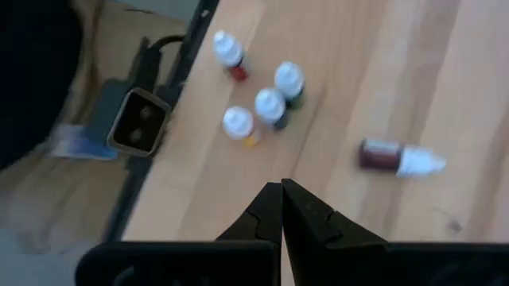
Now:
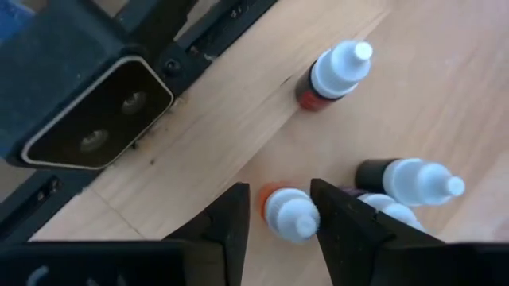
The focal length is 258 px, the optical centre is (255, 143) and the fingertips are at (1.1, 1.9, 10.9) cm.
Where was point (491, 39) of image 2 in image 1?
out of view
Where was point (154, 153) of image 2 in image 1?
[172, 141]
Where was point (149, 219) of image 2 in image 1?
[182, 177]
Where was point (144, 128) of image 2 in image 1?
[160, 127]
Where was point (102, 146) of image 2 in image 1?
[142, 139]
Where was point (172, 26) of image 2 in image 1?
[152, 76]
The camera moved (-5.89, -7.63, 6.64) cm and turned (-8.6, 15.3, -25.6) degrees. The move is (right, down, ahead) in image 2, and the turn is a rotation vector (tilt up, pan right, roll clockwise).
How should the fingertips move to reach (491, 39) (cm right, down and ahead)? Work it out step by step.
Match in image 1: out of view, so can't triangulate
Depth by eye ~ 13.7 cm
Right of the camera = (x - centre x) * depth / focal length = (491 - 255) * 13.7 / 258 = 12.5 cm
Down from the camera = (y - centre y) * depth / focal length = (39 - 143) * 13.7 / 258 = -5.5 cm
Offset = (right, down, depth) - fingertips = (12.5, -5.5, 13.7) - (1.1, 1.9, 10.9) = (11.4, -7.4, 2.8) cm
Would the fingertips close on that exact spot? no
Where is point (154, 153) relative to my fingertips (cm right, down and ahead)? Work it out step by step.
Match in image 1: (172, 141)
Lens distortion: small
Without the rotation = (172, 141) rotated by (8.6, -15.3, 25.6) degrees = (106, 42)
Parallax in y = 42 - 153 = -111 px
Pixels from centre = 42 - 143 = -101 px
Depth = (focal length * move down - pixels from centre * move ahead) / parallax = (258 * (-7.63) - (-101) * 6.64) / (-111) = (-1968.54 - (-670.64)) / (-111) = -1297.9 / (-111) = 11.7 cm
Right of the camera = (x - centre x) * depth / focal length = (154 - 255) * 11.7 / 258 = -4.6 cm
Down from the camera = (y - centre y) * depth / focal length = (153 - 143) * 11.7 / 258 = 0.5 cm
Offset = (right, down, depth) - fingertips = (-4.6, 0.5, 11.7) - (1.1, 1.9, 10.9) = (-5.7, -1.4, 0.8) cm
Would the fingertips close on that exact spot? no
